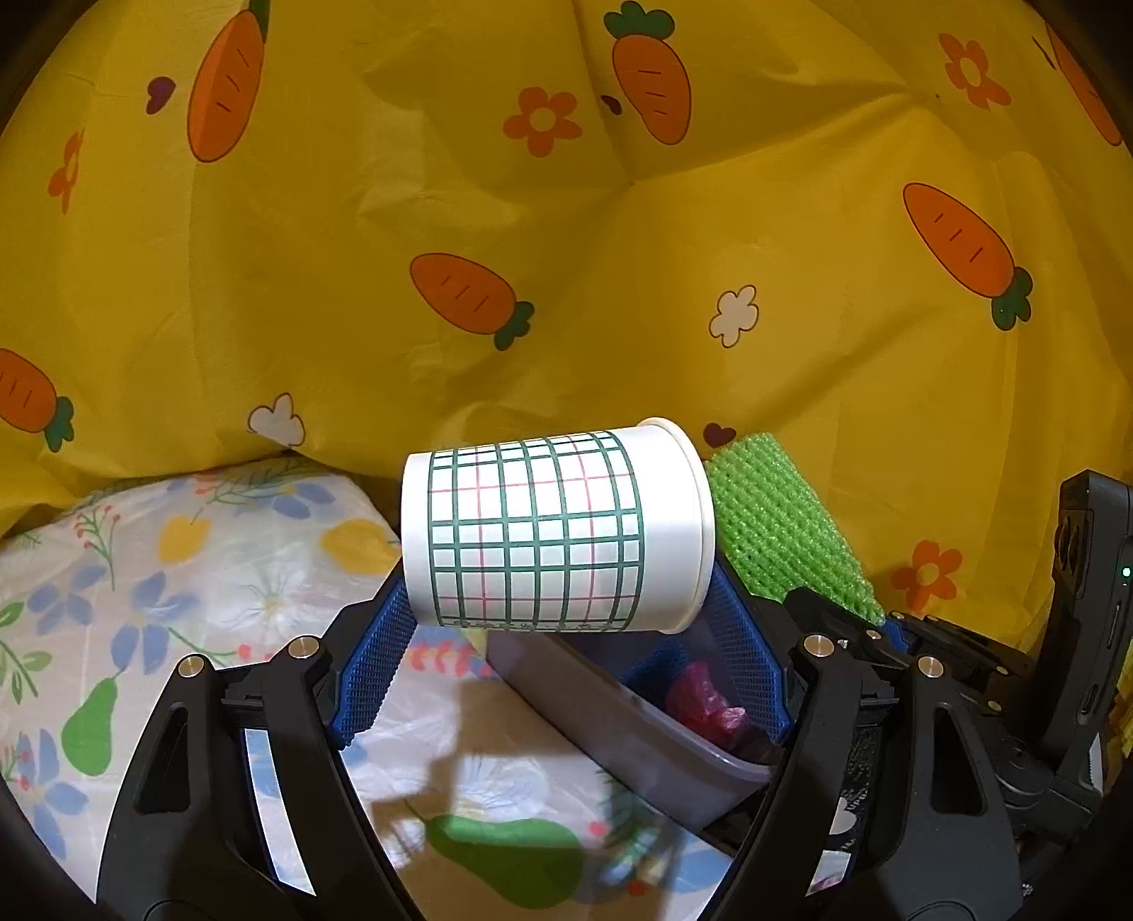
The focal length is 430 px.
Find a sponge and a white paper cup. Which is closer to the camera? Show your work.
Sponge: at (777, 535), depth ≈ 17.4 cm
White paper cup: at (592, 529), depth ≈ 10.0 cm
Compare the depths: 10.0 < 17.4
Closer to the camera: white paper cup
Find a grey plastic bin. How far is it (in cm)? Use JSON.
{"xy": [678, 772], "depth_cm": 16.8}
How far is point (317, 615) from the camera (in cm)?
25.9
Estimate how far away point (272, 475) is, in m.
0.366
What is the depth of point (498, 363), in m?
0.526
